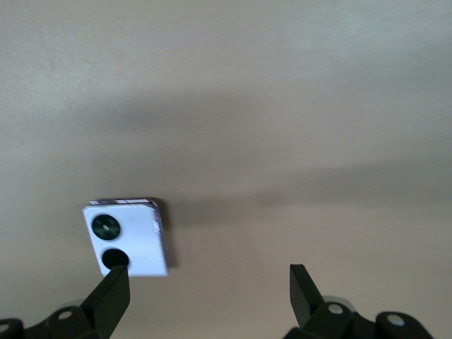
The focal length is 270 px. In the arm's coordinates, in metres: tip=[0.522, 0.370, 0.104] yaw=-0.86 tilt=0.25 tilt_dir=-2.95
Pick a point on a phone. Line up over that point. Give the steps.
Phone: pixel (124, 226)
Spot straight below the gripper: (229, 197)
Error right in the picture ≈ -0.101 m
Error up in the picture ≈ -0.027 m
Picture right, in the arm's axes = (cos(yaw), sin(yaw)) = (cos(-0.86), sin(-0.86)) = (0.652, -0.758)
Picture up, in the arm's axes = (-sin(yaw), cos(yaw)) = (0.758, 0.652)
Move = error right × picture right + error up × picture up = -0.101 × (0.652, -0.758) + (-0.027) × (0.758, 0.652) = (-0.086, 0.059) m
Goal = tip + move = (0.522, 0.370) + (-0.086, 0.059) = (0.436, 0.429) m
Length of the move = √((-0.086)² + 0.059²) = 0.104 m
Lined up before the move (within 0.02 m)? 0.104 ≥ 0.02, so no
